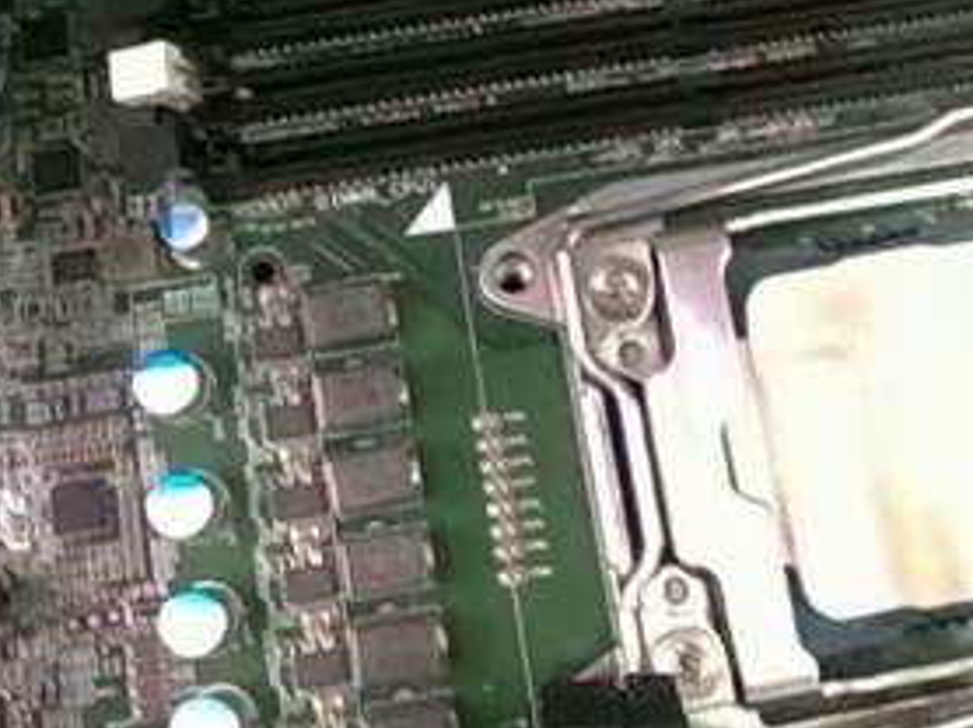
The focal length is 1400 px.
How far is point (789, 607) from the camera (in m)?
0.167
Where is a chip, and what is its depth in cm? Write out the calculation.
Pixel: (355, 313)
Edge pixels: (304, 321), (395, 309)
Size in pixels = √((395 - 304)² + (321 - 309)²) = 92 px
True size ≈ 1.1 cm
Distance = focal length × true size / size in pixels = 1400 × 1.1 / 92 = 16.7 cm
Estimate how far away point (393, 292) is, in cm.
18.1
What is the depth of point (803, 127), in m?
0.187
